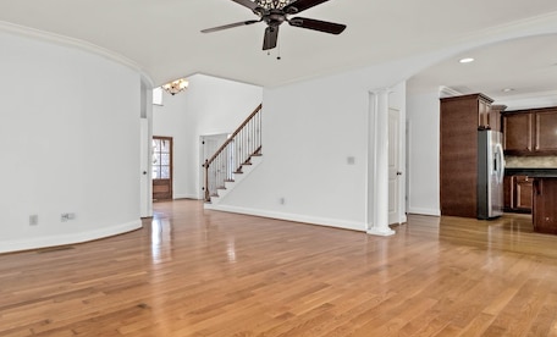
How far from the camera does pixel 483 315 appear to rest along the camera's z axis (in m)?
2.74

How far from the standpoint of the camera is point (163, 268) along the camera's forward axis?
355cm

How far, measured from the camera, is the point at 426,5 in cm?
391

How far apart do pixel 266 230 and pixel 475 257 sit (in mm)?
2835

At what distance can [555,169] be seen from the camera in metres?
9.02

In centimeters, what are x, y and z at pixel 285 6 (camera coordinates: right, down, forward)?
(4, -145, 323)

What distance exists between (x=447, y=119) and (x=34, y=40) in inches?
304

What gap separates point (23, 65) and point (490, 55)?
21.4 feet

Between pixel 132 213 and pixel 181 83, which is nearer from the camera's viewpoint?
pixel 132 213

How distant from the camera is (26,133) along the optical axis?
13.4 feet

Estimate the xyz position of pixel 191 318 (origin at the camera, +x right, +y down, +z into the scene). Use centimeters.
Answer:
(-60, 102, 240)

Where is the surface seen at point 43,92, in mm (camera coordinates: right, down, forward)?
(-2997, -973, 4227)

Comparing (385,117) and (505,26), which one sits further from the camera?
(385,117)

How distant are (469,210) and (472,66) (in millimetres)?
2986

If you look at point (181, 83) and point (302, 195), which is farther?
point (181, 83)

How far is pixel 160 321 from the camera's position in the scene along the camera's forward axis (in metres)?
2.31

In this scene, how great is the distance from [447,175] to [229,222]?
190 inches

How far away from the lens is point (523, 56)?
5910mm

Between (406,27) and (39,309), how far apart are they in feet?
15.4

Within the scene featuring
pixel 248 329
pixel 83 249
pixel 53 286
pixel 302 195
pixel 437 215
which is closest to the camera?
pixel 248 329

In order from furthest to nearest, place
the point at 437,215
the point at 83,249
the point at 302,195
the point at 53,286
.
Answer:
the point at 437,215 > the point at 302,195 > the point at 83,249 > the point at 53,286

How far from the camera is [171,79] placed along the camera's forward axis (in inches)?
256

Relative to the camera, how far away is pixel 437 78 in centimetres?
727
